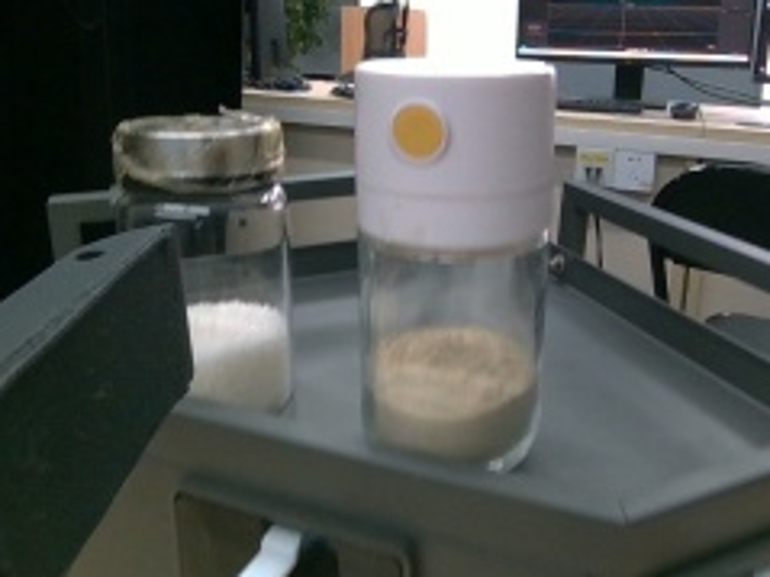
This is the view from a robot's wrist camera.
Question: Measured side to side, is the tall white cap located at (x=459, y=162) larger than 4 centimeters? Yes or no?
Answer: Yes.

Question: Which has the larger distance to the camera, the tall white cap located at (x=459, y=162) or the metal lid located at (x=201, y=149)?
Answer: The metal lid.

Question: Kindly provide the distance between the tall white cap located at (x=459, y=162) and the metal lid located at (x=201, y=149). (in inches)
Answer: ~4 inches.

